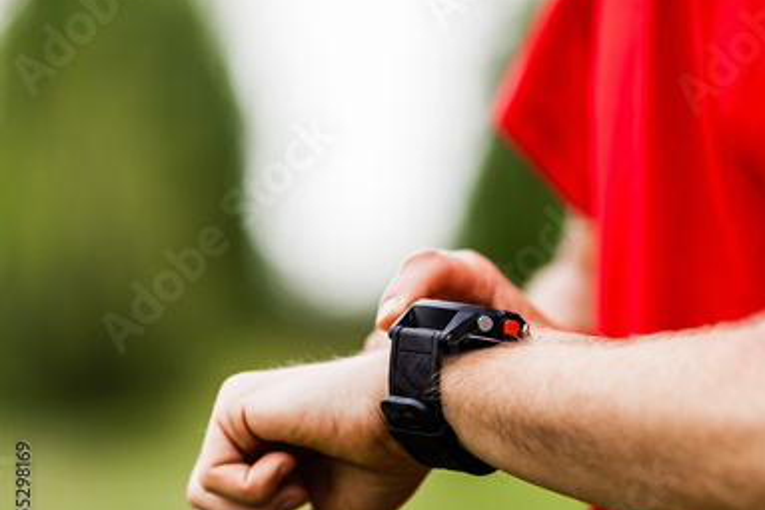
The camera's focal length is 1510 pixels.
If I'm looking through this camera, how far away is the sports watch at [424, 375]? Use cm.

Somewhere near 70.4 cm.

